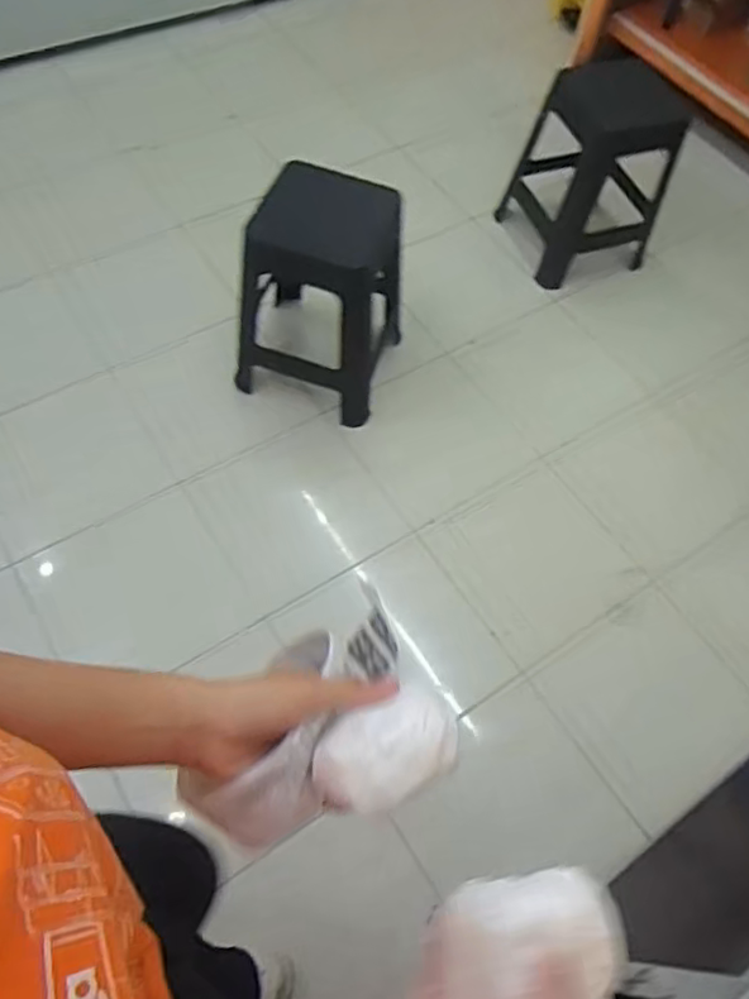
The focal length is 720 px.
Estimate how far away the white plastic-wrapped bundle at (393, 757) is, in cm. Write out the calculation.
Edge pixels: (314, 788), (455, 716)
Actual size ≈ 9.4 cm
Size in pixels = √((455 - 314)² + (788 - 716)²) = 158 px
Depth = focal length · actual size / size in pixels = 720 · 9.4 / 158 = 42.8 cm
